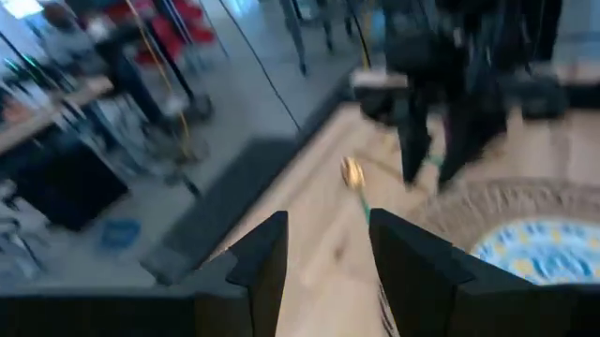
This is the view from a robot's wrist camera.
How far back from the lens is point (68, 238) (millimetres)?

2134 mm

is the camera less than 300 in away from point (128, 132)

yes

